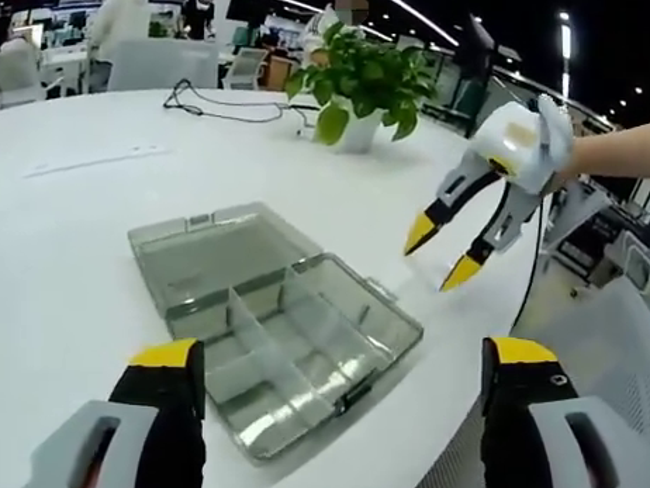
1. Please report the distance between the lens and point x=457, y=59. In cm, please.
159.0 cm
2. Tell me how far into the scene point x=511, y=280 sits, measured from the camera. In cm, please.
40.5 cm
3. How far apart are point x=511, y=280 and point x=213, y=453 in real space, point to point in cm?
45.5 cm
